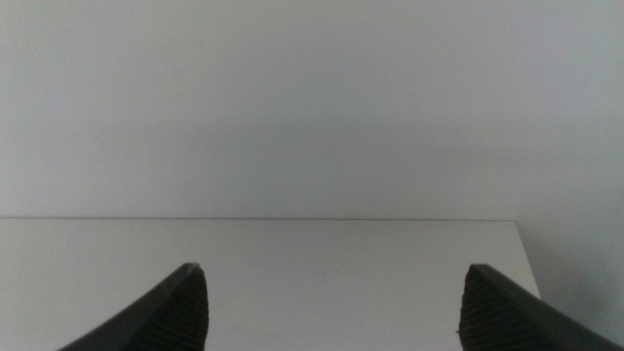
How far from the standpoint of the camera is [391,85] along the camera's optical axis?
1.737ft

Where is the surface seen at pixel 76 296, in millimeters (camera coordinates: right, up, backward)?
(-299, -155, -563)

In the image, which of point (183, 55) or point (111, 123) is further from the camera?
point (111, 123)

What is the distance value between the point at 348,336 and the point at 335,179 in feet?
0.680

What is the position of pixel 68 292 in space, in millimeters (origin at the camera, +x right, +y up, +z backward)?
(-312, -152, -568)

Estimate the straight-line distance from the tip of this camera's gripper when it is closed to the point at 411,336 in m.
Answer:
0.424

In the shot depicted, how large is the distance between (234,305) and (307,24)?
0.344 meters

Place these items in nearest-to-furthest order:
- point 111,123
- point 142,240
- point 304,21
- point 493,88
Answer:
point 304,21 < point 493,88 < point 111,123 < point 142,240

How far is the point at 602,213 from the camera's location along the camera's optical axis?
0.604 metres

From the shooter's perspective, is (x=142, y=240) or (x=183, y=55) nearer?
(x=183, y=55)

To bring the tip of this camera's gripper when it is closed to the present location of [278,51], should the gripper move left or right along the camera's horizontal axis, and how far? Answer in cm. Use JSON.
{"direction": "left", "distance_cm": 4.6}

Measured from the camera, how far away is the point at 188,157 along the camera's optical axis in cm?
61.5

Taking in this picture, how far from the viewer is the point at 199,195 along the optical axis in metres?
0.650

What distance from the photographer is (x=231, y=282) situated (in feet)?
1.874

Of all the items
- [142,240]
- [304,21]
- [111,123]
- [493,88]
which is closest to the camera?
[304,21]

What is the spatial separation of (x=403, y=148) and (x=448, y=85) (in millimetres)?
98

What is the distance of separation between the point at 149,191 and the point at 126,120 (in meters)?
0.119

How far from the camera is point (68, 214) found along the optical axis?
0.698 meters

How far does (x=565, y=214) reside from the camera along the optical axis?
0.610 m

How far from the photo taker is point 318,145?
585mm

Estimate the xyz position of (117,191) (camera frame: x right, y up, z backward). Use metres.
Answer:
(-0.291, -0.025, -0.661)

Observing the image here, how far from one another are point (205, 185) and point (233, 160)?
0.066m

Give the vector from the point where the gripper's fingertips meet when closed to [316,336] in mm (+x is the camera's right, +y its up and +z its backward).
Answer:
(-2, -155, -390)

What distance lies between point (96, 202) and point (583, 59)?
2.232 ft

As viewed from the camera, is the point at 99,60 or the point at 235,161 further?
the point at 235,161

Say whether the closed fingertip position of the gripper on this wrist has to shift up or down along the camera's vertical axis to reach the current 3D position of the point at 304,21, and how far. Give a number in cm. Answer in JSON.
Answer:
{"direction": "up", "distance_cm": 20.1}

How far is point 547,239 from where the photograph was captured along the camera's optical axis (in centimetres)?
64.1
